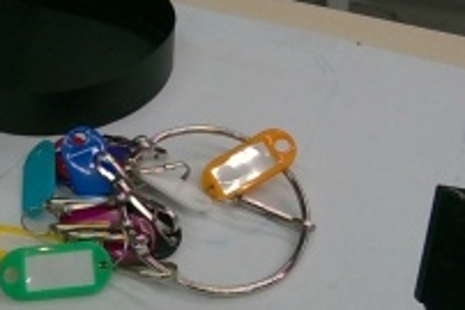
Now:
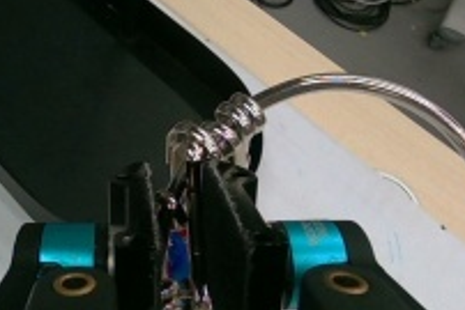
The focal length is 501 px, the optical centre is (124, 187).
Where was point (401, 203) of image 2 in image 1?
[316, 38]
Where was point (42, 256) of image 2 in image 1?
on the gripper
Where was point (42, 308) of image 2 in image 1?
on the gripper
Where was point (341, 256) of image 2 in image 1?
on the gripper
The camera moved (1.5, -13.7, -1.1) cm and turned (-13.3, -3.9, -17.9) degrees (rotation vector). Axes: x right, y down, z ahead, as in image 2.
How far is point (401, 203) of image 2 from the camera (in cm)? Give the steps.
Match in image 1: (316, 38)
Lens distortion: small
Corrected for the turn = (316, 38) rotated by (13.3, 3.9, 17.9) degrees = (436, -22)
Disparity in y = -22 − 203 = -225 px
Pixels from centre = -22 − 187 = -209 px
Depth = (focal length × move down − pixels from centre × move ahead) / disparity = (501 × (-13.7) − (-209) × (-1.1)) / (-225) = (-6863.7 − 229.9) / (-225) = -7093.6 / (-225) = 31.5 cm
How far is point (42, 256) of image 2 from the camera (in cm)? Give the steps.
Match in image 1: it moves with the camera, so can't triangulate
Depth by eye ≈ 8.2 cm
